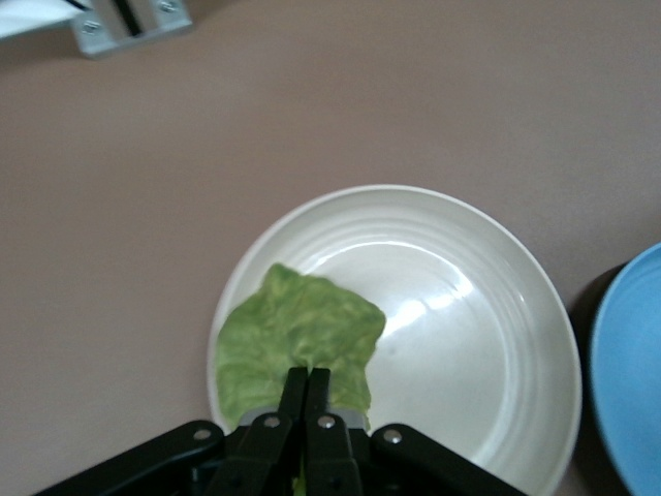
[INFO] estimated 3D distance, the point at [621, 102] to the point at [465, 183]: 0.153m
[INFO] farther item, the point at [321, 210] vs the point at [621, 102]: The point at [621, 102]
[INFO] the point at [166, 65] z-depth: 0.298m
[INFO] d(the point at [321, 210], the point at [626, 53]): 0.298m
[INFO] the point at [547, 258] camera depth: 0.264m
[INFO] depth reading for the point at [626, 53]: 0.328m
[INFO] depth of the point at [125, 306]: 0.240m
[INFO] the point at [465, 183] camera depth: 0.279m
